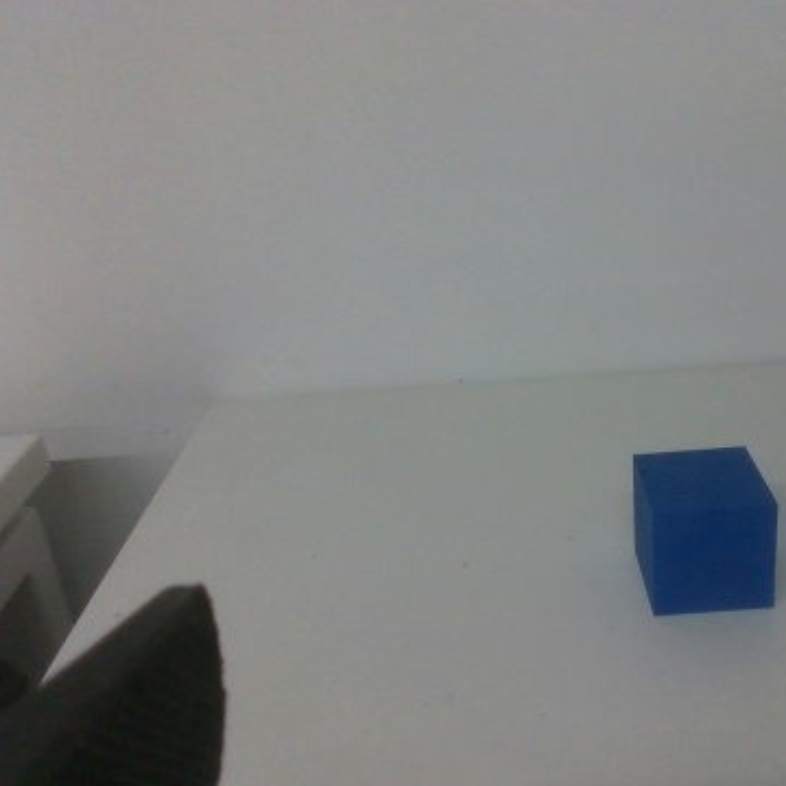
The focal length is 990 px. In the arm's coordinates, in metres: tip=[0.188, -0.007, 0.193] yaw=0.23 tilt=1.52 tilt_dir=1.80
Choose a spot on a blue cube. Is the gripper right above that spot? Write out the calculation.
Blue cube: at (704, 531)
Spot straight below the gripper: below the picture
Offset right in the picture ≈ 0.072 m
Offset up in the picture ≈ 0.251 m
Picture right, in the arm's axes = (cos(yaw), sin(yaw)) = (cos(0.23), sin(0.23)) = (0.974, 0.228)
Picture up, in the arm's axes = (-sin(yaw), cos(yaw)) = (-0.228, 0.974)
Move = offset right * picture right + offset up * picture up = 0.072 * (0.974, 0.228) + 0.251 * (-0.228, 0.974) = (0.013, 0.261) m
New position = tip + move = (0.188, -0.007) + (0.013, 0.261) = (0.201, 0.254) m
Distance to move = sqrt(0.013^2 + 0.261^2) = 0.261 m
Lined up (within 0.02 m)? 0.261 >= 0.02, so no
